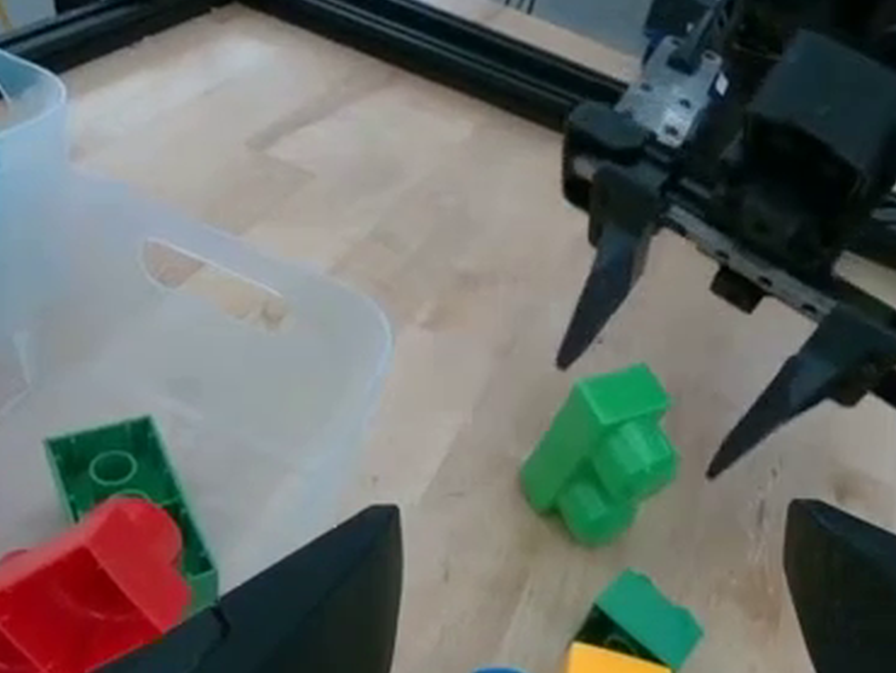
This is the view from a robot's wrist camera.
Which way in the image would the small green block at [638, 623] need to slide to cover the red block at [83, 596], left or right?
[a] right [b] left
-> [b] left
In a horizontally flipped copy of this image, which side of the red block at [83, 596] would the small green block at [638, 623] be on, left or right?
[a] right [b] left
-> [b] left
